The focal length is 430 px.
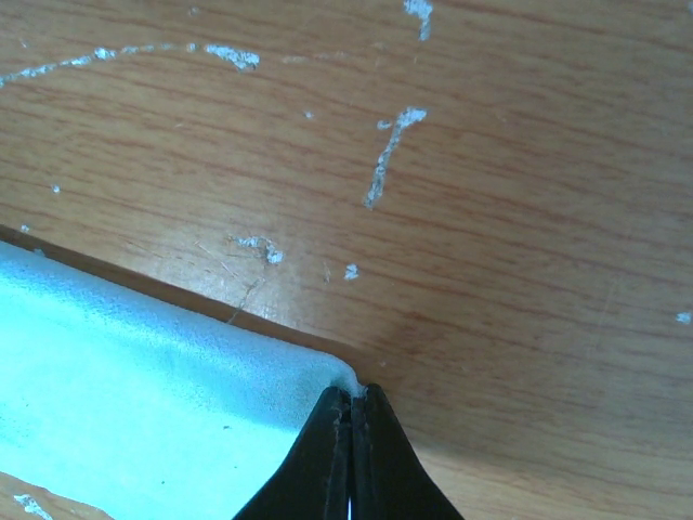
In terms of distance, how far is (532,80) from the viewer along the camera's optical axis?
0.072m

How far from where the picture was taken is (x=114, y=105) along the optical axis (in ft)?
0.279

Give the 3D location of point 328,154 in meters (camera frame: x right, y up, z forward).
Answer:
(-0.003, 0.020, 0.081)

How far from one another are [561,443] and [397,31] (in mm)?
91

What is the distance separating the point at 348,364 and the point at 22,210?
8.2cm

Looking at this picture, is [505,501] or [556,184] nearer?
[556,184]

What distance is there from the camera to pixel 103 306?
0.310 ft

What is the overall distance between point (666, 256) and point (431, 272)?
1.69 inches

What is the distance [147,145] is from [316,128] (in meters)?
0.036

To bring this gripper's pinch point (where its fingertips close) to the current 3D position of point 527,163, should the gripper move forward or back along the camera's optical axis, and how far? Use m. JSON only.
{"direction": "back", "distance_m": 0.019}

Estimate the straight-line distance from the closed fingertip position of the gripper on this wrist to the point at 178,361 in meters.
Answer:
0.041

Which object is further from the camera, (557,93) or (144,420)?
(144,420)

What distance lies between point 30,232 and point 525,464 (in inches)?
4.92

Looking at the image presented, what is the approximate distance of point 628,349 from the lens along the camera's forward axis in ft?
0.274

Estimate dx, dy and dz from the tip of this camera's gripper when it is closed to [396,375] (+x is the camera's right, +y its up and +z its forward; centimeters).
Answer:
(1.0, 0.7, -0.3)

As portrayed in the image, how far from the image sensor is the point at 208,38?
0.079m

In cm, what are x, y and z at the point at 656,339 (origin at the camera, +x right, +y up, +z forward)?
(6.1, -1.6, 8.2)

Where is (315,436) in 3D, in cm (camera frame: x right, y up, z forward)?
(-0.5, -2.9, 6.9)

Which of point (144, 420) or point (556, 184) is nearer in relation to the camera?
point (556, 184)

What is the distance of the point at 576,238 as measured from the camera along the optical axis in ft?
0.259

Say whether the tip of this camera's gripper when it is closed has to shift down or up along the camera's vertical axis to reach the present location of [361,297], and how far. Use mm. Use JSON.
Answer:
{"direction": "up", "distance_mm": 24}

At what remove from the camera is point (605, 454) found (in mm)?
91

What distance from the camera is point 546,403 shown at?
9.0cm

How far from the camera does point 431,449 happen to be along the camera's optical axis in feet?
0.319
